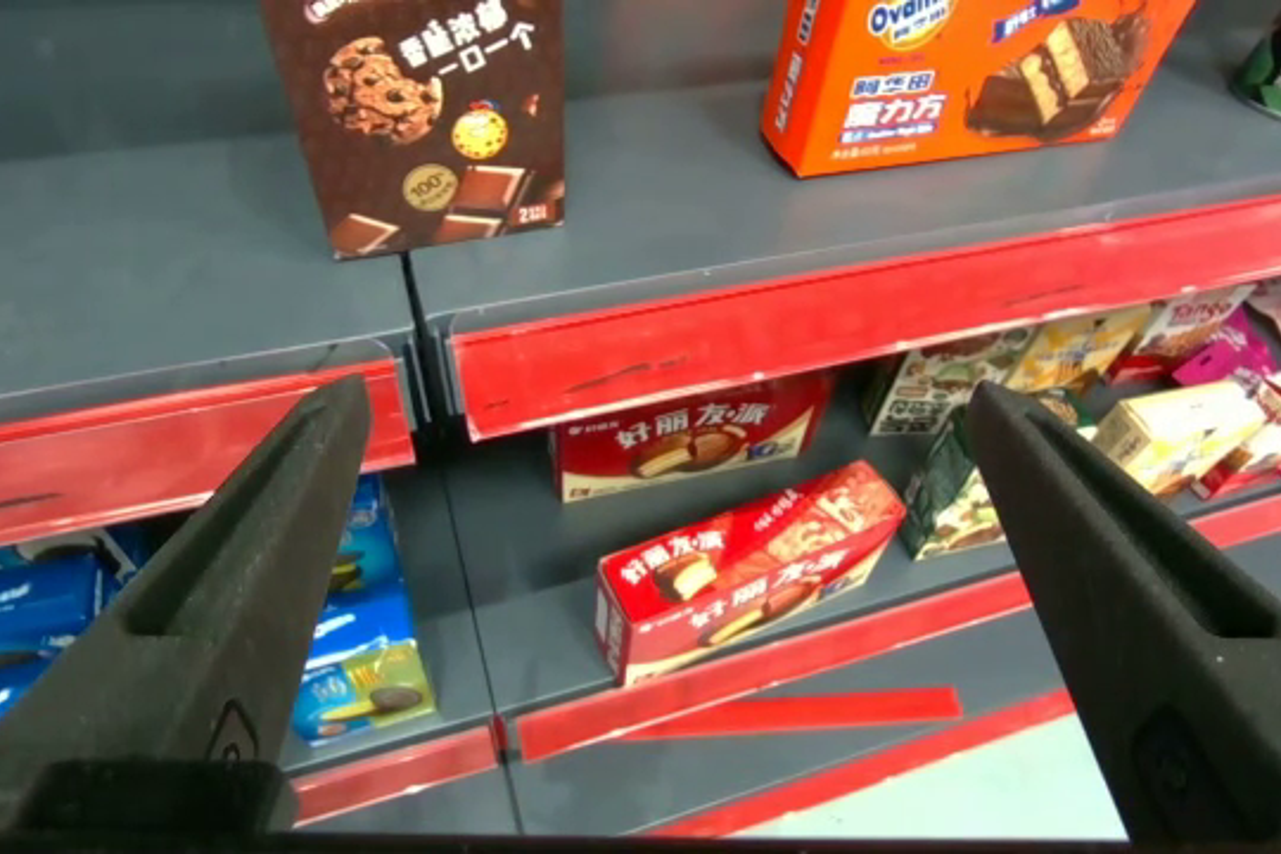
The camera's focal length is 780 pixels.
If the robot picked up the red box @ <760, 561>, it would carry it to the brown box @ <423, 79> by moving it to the left in the frame.
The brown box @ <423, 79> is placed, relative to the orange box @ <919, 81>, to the left in this shot.
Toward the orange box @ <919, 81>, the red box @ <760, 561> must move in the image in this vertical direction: up.
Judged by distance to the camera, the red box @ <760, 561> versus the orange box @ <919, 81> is farther.
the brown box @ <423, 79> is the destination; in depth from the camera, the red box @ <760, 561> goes closer
